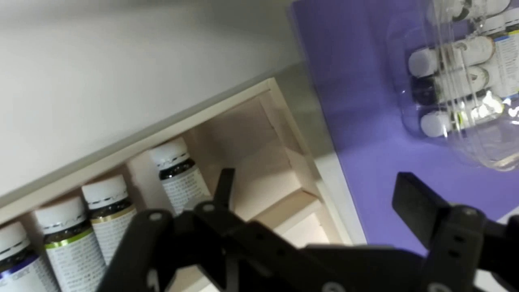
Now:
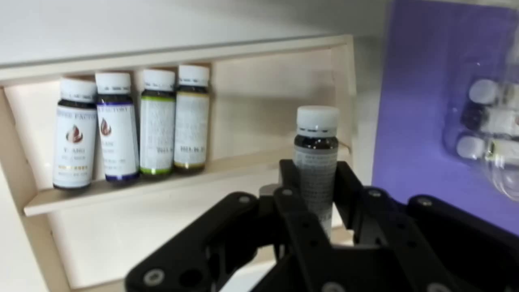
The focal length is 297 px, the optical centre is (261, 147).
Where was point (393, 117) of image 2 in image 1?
[346, 128]
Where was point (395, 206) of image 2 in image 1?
on the gripper
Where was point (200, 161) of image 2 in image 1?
hidden
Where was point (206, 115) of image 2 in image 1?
hidden
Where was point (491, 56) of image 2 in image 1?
[414, 24]
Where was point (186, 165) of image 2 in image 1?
out of view
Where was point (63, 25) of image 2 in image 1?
out of view
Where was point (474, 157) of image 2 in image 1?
[444, 133]
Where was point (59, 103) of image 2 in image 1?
out of view
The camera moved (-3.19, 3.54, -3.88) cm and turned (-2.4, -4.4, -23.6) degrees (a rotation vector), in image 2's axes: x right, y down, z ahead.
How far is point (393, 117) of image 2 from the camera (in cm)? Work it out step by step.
In image 1: (346, 128)
Lens distortion: small
With the camera's turn undone = (346, 128) rotated by (2.4, 4.4, 23.6) degrees = (374, 157)
Shift in y = 157 - 117 = 40 px
Pixels from centre = 157 - 147 = 10 px
Depth = (focal length * move down - pixels from centre * move ahead) / shift = (297 * 3.54 - 10 * (-3.88)) / 40 = (1051.38 - (-38.8)) / 40 = 1090.18 / 40 = 27.3 cm
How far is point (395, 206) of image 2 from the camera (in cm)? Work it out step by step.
In image 1: it moves with the camera, so can't triangulate
Depth ≈ 12.0 cm
